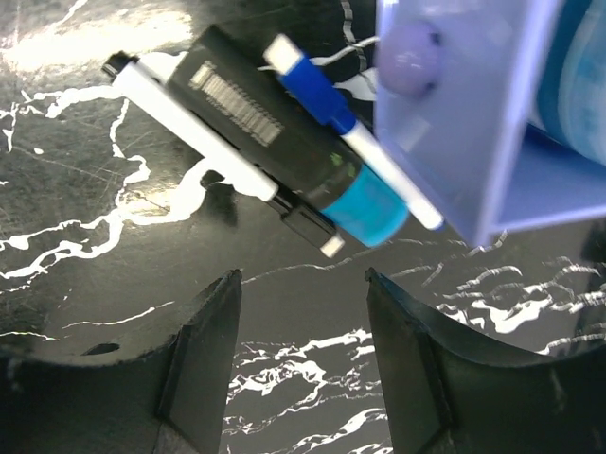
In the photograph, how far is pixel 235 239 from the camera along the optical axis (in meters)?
0.17

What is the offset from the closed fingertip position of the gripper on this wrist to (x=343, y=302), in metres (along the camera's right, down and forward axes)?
(0.022, 0.020, 0.056)

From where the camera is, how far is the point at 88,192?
145mm

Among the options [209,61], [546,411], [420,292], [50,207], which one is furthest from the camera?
[420,292]

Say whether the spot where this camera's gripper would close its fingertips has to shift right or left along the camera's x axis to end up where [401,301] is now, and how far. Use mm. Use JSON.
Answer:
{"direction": "right", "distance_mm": 29}

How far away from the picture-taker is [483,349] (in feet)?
0.24

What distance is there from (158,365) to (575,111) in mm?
111

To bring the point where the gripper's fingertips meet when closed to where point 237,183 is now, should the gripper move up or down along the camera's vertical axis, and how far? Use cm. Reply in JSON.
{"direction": "up", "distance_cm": 3.9}

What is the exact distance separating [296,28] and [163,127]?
5.9cm

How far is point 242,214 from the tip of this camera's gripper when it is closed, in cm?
4.0

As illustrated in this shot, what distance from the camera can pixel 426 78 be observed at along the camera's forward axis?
3.85 inches

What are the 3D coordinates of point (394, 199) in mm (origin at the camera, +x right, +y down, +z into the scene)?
(37, -14, 157)

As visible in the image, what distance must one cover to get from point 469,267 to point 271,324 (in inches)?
4.54

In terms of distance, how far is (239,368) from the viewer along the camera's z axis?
22.0 cm

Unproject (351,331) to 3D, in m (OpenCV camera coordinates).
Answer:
(0.027, 0.060, 0.220)

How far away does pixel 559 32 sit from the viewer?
8.9cm

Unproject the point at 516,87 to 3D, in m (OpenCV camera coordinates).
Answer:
(0.039, -0.027, 0.069)

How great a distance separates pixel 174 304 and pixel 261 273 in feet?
0.15

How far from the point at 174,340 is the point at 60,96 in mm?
99

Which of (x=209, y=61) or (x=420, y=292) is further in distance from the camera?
(x=420, y=292)

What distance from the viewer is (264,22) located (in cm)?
12.4

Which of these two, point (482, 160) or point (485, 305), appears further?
point (485, 305)

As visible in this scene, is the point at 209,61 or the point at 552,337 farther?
the point at 552,337

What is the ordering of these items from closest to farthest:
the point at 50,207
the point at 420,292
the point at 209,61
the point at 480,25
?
the point at 480,25 → the point at 209,61 → the point at 50,207 → the point at 420,292

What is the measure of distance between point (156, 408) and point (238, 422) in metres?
0.21

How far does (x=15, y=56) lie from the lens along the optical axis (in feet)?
0.38

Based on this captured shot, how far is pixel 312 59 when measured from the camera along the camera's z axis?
13.3 cm
